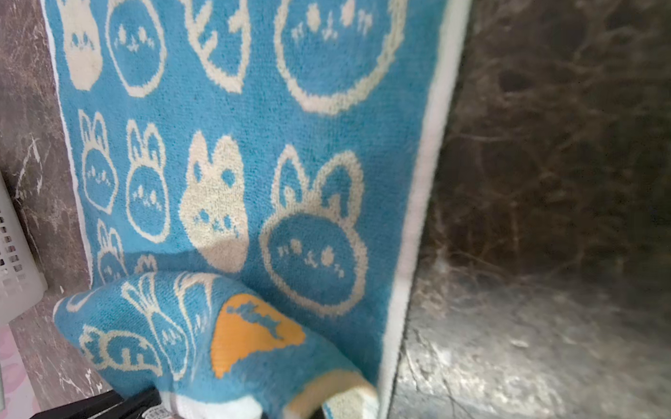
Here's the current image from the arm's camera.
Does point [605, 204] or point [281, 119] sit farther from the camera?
Point [281, 119]
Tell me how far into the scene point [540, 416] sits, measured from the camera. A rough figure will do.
11 cm
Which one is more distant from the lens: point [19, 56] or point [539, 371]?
Point [19, 56]
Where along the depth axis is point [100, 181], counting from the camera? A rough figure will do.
20 cm
